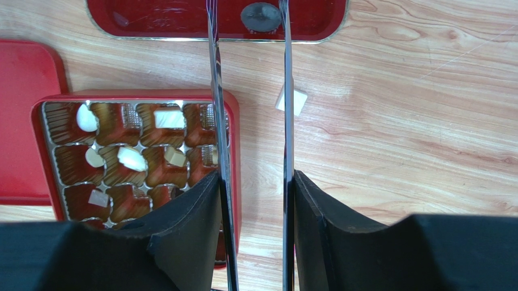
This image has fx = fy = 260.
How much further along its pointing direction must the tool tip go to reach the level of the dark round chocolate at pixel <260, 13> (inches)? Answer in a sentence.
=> In the pointing direction, the distance still to close between the jaws and the dark round chocolate at pixel <260, 13> is 6.3 inches.
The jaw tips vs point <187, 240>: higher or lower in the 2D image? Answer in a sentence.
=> The jaw tips are higher in the 2D image.
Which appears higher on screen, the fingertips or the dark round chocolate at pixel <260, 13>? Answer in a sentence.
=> The dark round chocolate at pixel <260, 13> is higher in the camera image.
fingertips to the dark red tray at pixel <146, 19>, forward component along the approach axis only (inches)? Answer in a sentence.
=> Counting only the direction the gripper points, the dark red tray at pixel <146, 19> is ahead of the jaw tips by 6.9 inches.
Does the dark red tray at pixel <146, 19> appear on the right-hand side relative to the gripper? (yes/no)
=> No
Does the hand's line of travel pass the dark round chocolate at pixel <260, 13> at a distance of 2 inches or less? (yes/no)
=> Yes
